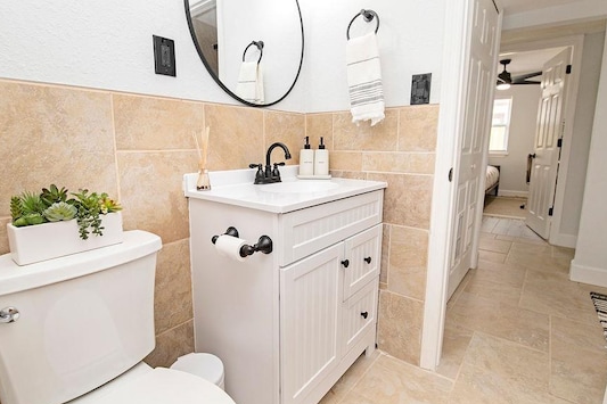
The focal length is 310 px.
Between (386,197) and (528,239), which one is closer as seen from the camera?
(386,197)

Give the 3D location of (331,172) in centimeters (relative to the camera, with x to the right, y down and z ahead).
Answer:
(15, -17, 174)

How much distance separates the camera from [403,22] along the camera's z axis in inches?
56.1

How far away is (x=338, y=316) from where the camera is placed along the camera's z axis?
4.28 feet

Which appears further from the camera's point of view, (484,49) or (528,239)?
(528,239)

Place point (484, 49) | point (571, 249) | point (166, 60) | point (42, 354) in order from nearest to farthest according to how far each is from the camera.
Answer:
point (42, 354), point (166, 60), point (484, 49), point (571, 249)

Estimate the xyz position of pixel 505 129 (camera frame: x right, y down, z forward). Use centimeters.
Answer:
(399, -146, 649)

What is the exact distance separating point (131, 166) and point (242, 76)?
645 mm

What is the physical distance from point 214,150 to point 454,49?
1.09 m

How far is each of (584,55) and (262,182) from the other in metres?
3.47

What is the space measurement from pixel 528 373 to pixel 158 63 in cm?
214

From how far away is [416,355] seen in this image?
1609 millimetres

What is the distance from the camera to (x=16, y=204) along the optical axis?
760mm

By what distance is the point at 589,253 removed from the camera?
2.66 metres

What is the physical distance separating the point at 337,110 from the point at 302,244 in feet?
2.99

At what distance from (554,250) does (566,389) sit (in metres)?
2.28

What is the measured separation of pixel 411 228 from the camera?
5.05ft

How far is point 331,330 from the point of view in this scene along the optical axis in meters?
1.28

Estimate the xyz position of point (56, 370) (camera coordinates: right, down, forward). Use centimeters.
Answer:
(-62, 42, 75)

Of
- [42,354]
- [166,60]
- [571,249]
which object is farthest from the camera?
[571,249]

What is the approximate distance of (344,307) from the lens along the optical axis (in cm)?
134

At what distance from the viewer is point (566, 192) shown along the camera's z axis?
10.9ft

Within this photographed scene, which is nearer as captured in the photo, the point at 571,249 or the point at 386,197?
the point at 386,197
